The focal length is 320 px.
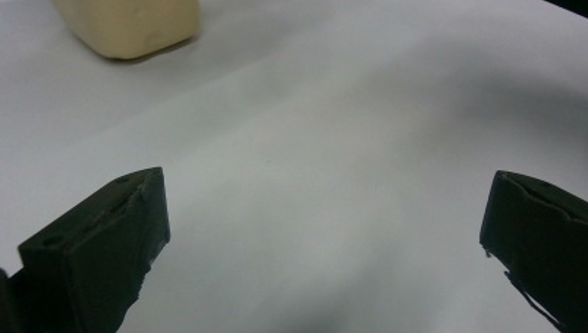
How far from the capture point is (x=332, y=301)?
14.7cm

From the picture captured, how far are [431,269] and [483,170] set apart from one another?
89mm

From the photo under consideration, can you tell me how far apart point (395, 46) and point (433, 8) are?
11.0 centimetres

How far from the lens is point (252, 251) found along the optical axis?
0.514ft

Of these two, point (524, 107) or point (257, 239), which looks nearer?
point (257, 239)

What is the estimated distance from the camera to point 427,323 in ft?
0.48

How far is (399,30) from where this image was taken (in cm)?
31.5

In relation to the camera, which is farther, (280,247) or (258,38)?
(258,38)

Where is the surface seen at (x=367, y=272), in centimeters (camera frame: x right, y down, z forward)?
(3.6, 5.3, 15.8)

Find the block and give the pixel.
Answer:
(126, 19)

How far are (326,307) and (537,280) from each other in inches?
3.61

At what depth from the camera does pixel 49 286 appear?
5.5cm

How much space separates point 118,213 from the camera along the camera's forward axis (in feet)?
0.22

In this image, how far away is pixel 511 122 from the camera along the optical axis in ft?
0.81

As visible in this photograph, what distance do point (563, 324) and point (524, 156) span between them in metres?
0.20

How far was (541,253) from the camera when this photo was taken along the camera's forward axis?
0.07 meters

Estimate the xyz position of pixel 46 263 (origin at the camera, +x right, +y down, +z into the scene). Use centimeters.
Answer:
(-4.2, 1.6, 5.4)

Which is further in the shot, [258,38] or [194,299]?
[258,38]
